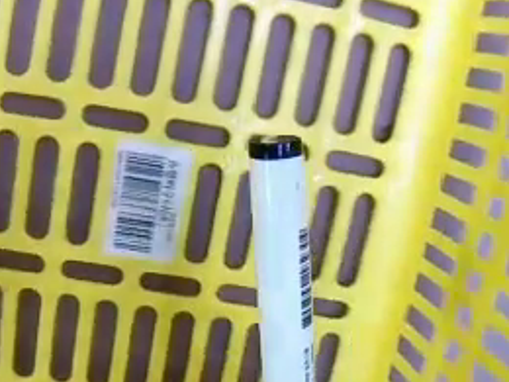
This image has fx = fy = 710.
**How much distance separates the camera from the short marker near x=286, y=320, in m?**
Around 0.124 m

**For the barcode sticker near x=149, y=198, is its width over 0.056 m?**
Nope

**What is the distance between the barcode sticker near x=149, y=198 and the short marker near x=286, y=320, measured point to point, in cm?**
Around 12.3 cm

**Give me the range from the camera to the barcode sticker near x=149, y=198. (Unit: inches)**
Around 9.2 in

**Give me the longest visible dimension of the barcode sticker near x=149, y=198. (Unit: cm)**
Around 3.9 cm

